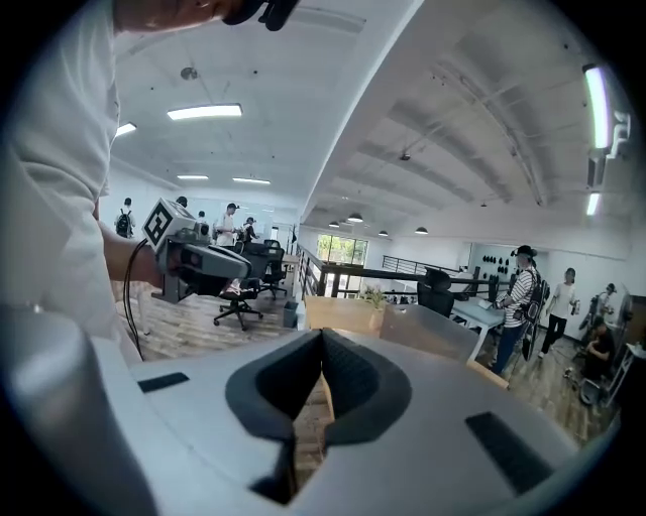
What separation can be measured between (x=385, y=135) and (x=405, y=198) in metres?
3.32

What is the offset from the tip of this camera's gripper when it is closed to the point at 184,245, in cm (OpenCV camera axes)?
(-21.0, -6.9, 8.4)

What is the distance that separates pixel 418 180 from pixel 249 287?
540.3cm

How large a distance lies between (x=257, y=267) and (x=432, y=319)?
215.3 centimetres

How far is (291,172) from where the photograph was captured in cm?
506.5

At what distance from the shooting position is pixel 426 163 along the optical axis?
3199 mm

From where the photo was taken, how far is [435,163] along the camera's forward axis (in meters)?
3.05

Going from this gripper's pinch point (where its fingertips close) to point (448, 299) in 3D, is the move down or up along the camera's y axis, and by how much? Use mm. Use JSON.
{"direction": "down", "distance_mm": 304}

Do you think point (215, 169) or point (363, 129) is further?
point (215, 169)

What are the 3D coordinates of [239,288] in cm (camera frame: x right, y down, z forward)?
(-108.8, 43.4, 183.3)

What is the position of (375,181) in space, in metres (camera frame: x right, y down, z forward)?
(1.815, -2.529, 4.758)

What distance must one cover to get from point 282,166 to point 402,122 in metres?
3.94

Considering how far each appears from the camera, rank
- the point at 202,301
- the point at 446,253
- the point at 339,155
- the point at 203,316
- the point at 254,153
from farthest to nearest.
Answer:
the point at 446,253 > the point at 254,153 > the point at 202,301 > the point at 203,316 > the point at 339,155

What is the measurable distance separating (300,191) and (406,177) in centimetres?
373.0

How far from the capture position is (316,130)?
2.84 meters

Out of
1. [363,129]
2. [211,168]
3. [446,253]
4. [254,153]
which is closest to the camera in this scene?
[363,129]

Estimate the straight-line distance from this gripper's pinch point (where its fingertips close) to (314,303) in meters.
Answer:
1.09

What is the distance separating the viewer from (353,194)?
18.944 ft

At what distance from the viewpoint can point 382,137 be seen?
272.7cm

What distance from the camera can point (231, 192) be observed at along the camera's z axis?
16.853 feet

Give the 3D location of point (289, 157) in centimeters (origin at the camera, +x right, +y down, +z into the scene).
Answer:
(-102.1, -298.7, 411.6)

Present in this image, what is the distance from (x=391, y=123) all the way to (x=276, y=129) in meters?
2.50

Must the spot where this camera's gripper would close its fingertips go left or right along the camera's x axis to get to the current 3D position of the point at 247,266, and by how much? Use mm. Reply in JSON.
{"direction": "left", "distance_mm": 109}

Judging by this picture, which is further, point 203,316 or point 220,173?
point 220,173

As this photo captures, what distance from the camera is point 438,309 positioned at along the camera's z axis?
3.644 ft

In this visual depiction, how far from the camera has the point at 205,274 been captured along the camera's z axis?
8.49 inches

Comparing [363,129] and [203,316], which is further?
[203,316]
